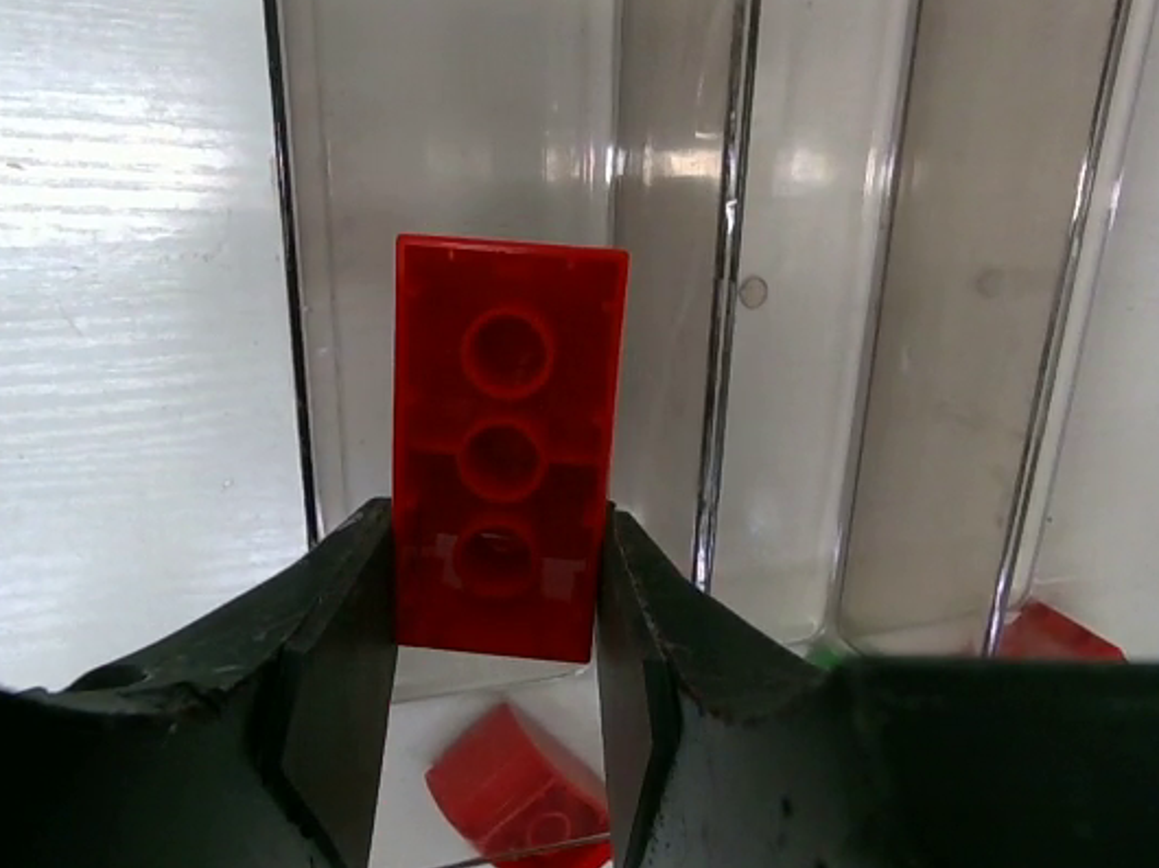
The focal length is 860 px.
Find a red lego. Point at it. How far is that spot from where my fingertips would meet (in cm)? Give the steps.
Where the fingertips would meet: at (496, 524), depth ≈ 14.9 cm
Red lego: at (510, 326), depth ≈ 12.4 cm
Ahead = object depth - fingertip depth = 12.4 - 14.9 = -2.5 cm
Right of the fingertips ≈ 0.3 cm
Down from the fingertips ≈ -3.1 cm
Distance = sqrt(ahead^2 + right^2 + down^2) = sqrt((-2.5)^2 + 0.3^2 + (-3.1)^2) = 4.0 cm
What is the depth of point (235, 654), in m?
0.080
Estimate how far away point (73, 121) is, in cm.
17.4
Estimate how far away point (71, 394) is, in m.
0.190
